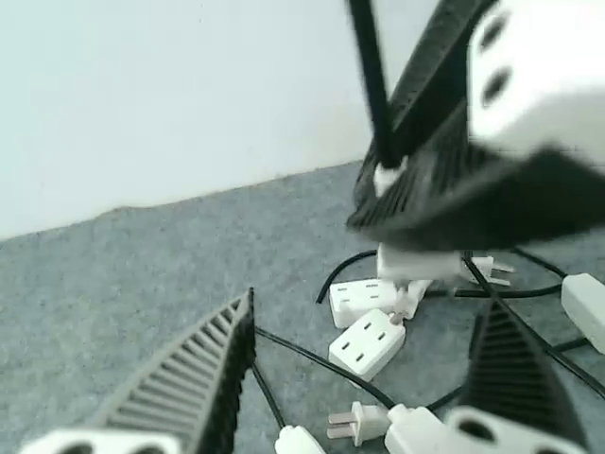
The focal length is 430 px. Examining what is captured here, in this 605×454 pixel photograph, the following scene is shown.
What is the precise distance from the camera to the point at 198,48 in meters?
0.413

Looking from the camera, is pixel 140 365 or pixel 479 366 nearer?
pixel 479 366

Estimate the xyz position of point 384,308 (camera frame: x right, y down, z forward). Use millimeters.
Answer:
(60, 59, 306)

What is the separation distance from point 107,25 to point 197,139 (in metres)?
0.131

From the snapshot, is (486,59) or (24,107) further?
(24,107)

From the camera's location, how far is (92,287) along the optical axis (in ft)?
1.281

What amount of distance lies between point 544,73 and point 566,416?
0.058m

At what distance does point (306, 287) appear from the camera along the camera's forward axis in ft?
1.172

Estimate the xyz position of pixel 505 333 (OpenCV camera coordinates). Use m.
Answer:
(0.047, 0.024, 0.098)

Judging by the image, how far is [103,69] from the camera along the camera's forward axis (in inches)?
15.80

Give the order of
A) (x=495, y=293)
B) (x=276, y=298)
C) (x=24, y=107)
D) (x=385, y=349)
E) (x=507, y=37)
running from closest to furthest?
(x=507, y=37) < (x=385, y=349) < (x=495, y=293) < (x=276, y=298) < (x=24, y=107)

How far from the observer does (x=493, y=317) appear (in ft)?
0.341

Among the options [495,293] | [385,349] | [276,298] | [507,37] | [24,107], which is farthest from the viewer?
[24,107]

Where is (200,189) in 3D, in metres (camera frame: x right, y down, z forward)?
(-0.116, -0.043, 0.493)

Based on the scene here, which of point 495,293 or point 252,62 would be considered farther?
point 252,62

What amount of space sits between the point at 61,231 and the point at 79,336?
0.173 metres

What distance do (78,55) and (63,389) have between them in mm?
286

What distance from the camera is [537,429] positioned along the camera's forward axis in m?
0.074

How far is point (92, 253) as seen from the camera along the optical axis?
43.1 centimetres

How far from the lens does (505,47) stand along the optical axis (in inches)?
2.77

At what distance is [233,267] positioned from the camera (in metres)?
0.389

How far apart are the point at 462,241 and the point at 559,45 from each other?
0.122ft
